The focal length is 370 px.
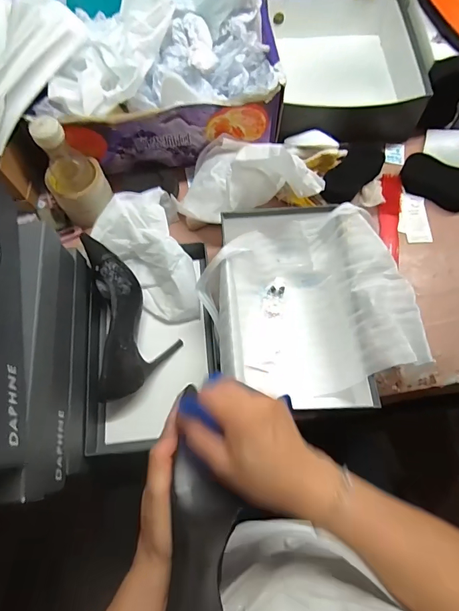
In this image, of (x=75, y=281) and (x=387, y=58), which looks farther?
(x=387, y=58)

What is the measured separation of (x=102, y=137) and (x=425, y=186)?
553 mm

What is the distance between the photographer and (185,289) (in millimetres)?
568

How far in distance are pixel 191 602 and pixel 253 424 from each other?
14.9 centimetres

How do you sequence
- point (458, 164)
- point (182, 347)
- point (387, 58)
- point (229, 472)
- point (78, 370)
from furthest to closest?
point (387, 58), point (458, 164), point (182, 347), point (78, 370), point (229, 472)

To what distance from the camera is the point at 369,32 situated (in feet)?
2.570

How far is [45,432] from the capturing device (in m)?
0.396

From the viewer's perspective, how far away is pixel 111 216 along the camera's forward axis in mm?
576

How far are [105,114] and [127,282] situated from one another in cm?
27.2

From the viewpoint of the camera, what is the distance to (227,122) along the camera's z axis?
1.966 feet

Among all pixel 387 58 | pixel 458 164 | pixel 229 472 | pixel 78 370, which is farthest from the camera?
pixel 387 58

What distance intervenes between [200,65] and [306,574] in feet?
2.211

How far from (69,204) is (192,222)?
0.648ft

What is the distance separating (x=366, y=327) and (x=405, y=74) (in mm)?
510

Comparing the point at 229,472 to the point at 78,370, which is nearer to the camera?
the point at 229,472

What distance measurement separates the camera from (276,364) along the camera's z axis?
0.550 meters

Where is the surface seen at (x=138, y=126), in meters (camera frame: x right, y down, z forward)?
(-0.143, -0.281, 0.589)

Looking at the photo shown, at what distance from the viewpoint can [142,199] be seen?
58.3 centimetres

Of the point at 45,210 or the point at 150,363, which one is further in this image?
the point at 45,210

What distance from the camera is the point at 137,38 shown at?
0.548 m

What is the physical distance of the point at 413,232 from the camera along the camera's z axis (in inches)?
25.01

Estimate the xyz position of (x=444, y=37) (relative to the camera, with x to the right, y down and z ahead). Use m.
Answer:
(0.364, -0.453, 0.633)

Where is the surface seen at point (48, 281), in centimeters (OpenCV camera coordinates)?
(-20.8, -2.7, 43.0)
